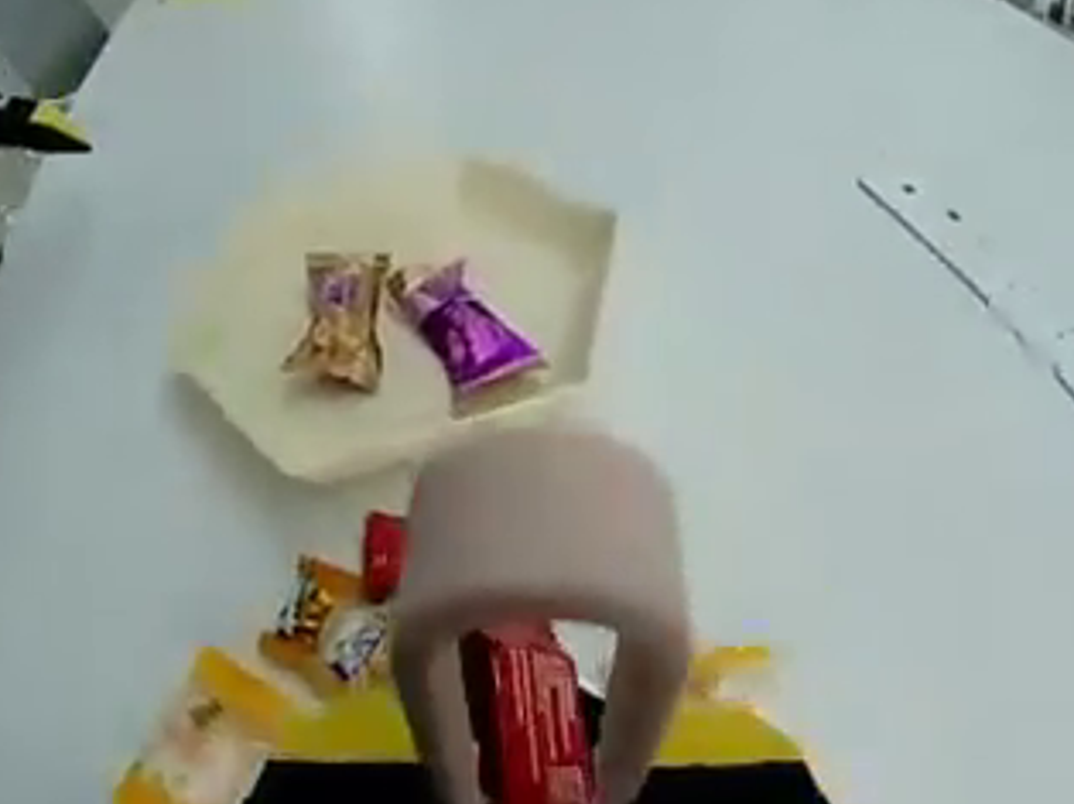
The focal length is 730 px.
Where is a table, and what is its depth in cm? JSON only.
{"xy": [962, 648], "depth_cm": 22.1}
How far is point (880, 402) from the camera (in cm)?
30.3
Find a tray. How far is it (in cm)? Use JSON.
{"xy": [278, 408], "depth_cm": 30.7}
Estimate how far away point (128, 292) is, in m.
0.385
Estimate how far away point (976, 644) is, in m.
0.222
